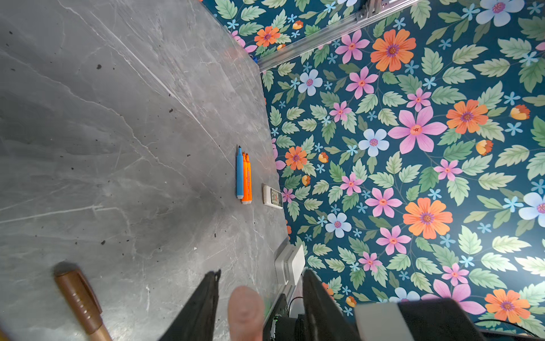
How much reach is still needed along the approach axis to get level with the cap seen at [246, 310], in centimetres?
Approx. 17.4 cm.

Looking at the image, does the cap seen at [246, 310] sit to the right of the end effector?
No.

